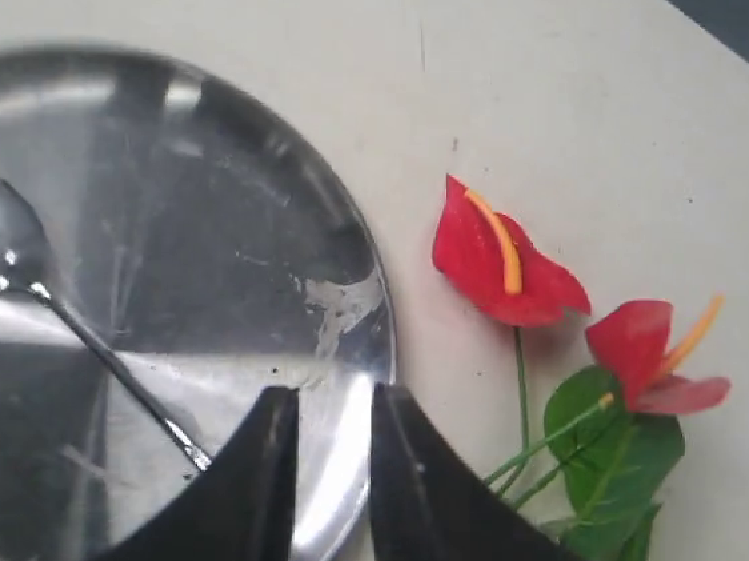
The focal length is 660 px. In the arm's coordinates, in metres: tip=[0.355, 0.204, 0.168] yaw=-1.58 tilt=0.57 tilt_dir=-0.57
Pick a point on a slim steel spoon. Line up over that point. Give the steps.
Slim steel spoon: pixel (49, 301)
Going straight down, the gripper lands at: (196, 373)
Offset right in the image ≈ -0.062 m
Offset up in the image ≈ 0.029 m
Image right, in the arm's axes = (cos(yaw), sin(yaw)) = (cos(-1.58), sin(-1.58)) = (-0.009, -1.000)
Image up, in the arm's axes = (-sin(yaw), cos(yaw)) = (1.000, -0.009)
Move = offset right * image right + offset up * image up = -0.062 * (-0.009, -1.000) + 0.029 * (1.000, -0.009) = (0.030, 0.062) m
Target = tip + move = (0.355, 0.204) + (0.030, 0.062) = (0.385, 0.266) m
Distance to move = sqrt(0.030^2 + 0.062^2) = 0.069 m
Lined up before moving (within 0.02 m)? 0.069 >= 0.02, so no
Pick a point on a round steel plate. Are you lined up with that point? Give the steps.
Round steel plate: pixel (211, 165)
Going straight down, the gripper lands at: (196, 373)
Offset right in the image ≈ 0.002 m
Offset up in the image ≈ 0.095 m
Image right, in the arm's axes = (cos(yaw), sin(yaw)) = (cos(-1.58), sin(-1.58)) = (-0.009, -1.000)
Image up, in the arm's axes = (-sin(yaw), cos(yaw)) = (1.000, -0.009)
Move = offset right * image right + offset up * image up = 0.002 * (-0.009, -1.000) + 0.095 * (1.000, -0.009) = (0.095, -0.003) m
Target = tip + move = (0.355, 0.204) + (0.095, -0.003) = (0.450, 0.201) m
Distance to move = sqrt(0.095^2 + (-0.003)^2) = 0.095 m
Lined up (within 0.02 m)? 0.095 >= 0.02, so no
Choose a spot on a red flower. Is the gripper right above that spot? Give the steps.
Red flower: pixel (509, 251)
Going straight down, the gripper lands at: (196, 373)
Offset right in the image ≈ 0.151 m
Offset up in the image ≈ 0.062 m
Image right, in the arm's axes = (cos(yaw), sin(yaw)) = (cos(-1.58), sin(-1.58)) = (-0.009, -1.000)
Image up, in the arm's axes = (-sin(yaw), cos(yaw)) = (1.000, -0.009)
Move = offset right * image right + offset up * image up = 0.151 * (-0.009, -1.000) + 0.062 * (1.000, -0.009) = (0.061, -0.152) m
Target = tip + move = (0.355, 0.204) + (0.061, -0.152) = (0.416, 0.052) m
Distance to move = sqrt(0.061^2 + (-0.152)^2) = 0.164 m
Lined up (within 0.02 m)? 0.164 >= 0.02, so no
